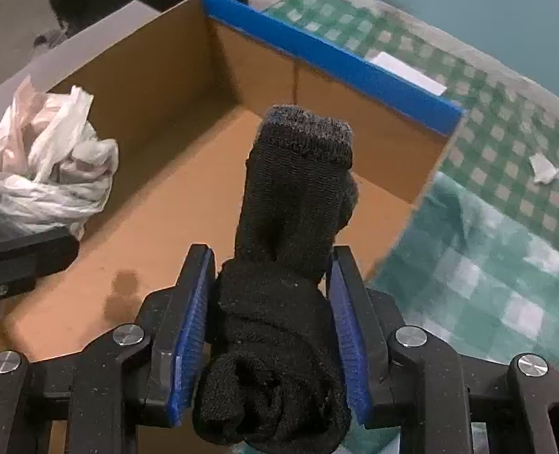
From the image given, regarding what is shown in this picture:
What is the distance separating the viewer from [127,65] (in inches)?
10.83

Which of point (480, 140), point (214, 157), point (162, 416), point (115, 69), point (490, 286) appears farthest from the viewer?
point (480, 140)

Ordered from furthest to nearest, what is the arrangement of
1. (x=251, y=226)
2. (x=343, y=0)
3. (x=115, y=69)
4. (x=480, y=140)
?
(x=343, y=0) → (x=480, y=140) → (x=115, y=69) → (x=251, y=226)

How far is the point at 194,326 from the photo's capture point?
9.2 cm

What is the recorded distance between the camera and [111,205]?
0.318 metres

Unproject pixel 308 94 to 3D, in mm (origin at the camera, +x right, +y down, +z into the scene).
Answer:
(22, -100, 303)

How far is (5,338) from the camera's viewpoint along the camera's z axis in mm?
258

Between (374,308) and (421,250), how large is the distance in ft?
0.753

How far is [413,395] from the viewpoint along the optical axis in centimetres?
7.1

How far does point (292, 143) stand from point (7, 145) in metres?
0.112

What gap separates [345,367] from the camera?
0.087 meters

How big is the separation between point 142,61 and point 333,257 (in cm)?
24.7

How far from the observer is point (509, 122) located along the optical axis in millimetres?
800

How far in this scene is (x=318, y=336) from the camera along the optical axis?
0.097 m

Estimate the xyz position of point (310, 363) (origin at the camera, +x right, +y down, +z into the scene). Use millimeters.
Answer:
(7, 31, 91)

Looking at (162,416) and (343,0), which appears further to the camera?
(343,0)

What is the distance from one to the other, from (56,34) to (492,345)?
6.285ft

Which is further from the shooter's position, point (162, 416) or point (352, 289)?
point (352, 289)

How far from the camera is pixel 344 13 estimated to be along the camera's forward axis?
97.8cm

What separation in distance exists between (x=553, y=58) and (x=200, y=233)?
0.877 meters

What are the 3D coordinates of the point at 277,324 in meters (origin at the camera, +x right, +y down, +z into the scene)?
(0.000, 0.024, 0.098)

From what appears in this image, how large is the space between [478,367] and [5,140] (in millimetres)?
169

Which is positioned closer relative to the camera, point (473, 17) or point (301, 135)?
point (301, 135)
